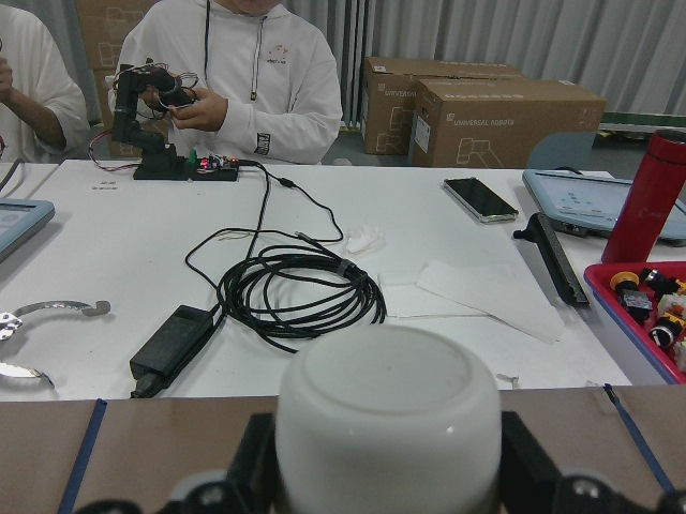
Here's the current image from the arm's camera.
Report the depth value at the surface at <257, 458>.
A. 0.06m
B. 0.48m
C. 0.24m
D. 0.13m
D
Which is nearer to us in this shot, the surface at <49, 134> or the surface at <512, 336>?
A. the surface at <512, 336>
B. the surface at <49, 134>
A
Range to the surface at <303, 105>?
A. 2.60m
B. 1.29m
B
Let me check the distance from the surface at <257, 458> to the surface at <512, 336>.
A. 2.22m
B. 1.43m
C. 0.60m
D. 0.92m
C
